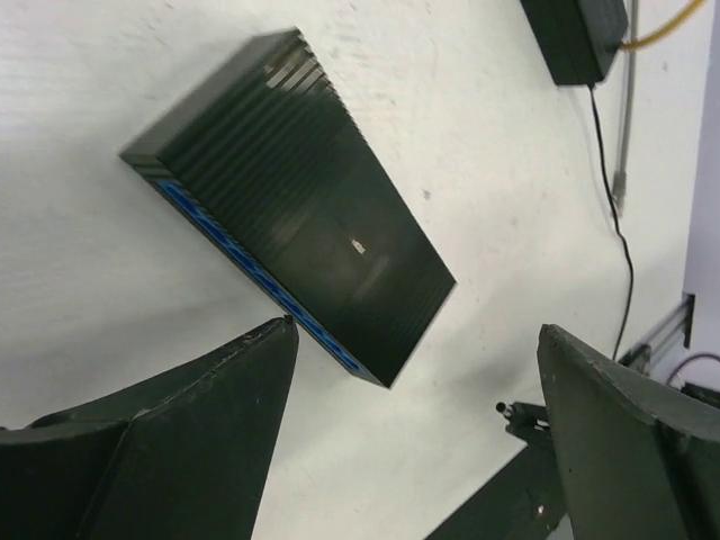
### Tell me the along-axis distance from the gripper's tips to the black ribbed rectangular switch box at (257,158).
2in

### Is the black ribbed rectangular switch box at (257,158) to the gripper's left or to its right?
left

